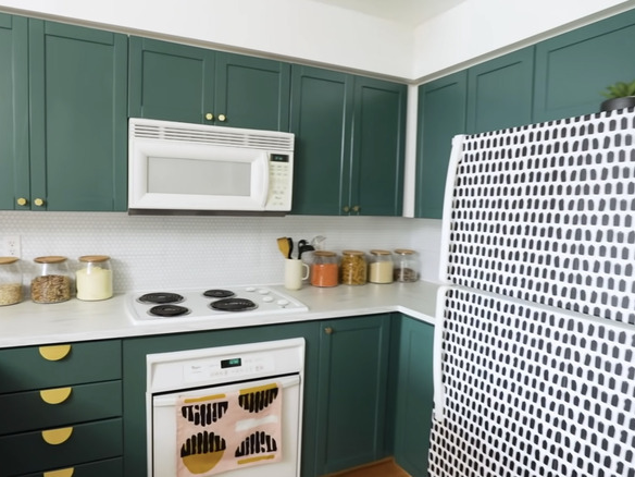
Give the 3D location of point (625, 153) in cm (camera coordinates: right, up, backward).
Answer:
(70, 19, -99)

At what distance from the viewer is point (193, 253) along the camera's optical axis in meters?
2.27

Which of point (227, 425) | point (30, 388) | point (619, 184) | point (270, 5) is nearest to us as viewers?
point (619, 184)

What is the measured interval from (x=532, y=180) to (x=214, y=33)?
152 cm

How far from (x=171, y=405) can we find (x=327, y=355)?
0.73 m

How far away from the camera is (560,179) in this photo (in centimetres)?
112

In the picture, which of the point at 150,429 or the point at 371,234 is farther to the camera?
the point at 371,234

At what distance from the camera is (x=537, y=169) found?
1.17m

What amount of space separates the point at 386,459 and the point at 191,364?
1.22 metres

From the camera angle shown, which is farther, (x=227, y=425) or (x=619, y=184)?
(x=227, y=425)

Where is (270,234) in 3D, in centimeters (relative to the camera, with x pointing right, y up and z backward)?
(-29, 2, -248)

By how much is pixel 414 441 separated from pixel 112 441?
4.49 feet

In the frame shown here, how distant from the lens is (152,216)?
213 cm

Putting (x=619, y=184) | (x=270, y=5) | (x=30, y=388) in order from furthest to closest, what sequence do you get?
(x=270, y=5)
(x=30, y=388)
(x=619, y=184)

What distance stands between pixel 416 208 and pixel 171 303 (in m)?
1.49

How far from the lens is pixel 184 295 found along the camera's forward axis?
6.94 feet

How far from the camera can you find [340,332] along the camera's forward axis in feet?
6.57

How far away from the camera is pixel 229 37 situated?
195 centimetres

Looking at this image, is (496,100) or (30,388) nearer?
(30,388)

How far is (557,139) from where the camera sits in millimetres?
1127

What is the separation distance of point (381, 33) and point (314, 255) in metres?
1.30

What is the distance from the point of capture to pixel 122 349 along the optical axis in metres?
1.55

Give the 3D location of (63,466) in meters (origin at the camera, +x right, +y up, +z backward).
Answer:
(-0.95, -0.85, -1.50)
